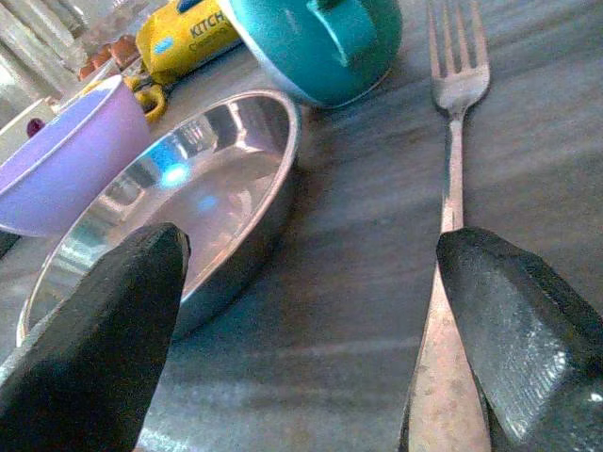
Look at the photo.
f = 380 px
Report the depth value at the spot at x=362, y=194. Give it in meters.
0.139 meters
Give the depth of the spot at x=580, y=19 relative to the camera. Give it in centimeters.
13.5 centimeters
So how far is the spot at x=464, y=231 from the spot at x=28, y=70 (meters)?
1.209 meters
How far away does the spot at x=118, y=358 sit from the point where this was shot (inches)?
2.4 inches
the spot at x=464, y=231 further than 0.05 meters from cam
yes
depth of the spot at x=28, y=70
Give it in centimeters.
96.7 centimeters
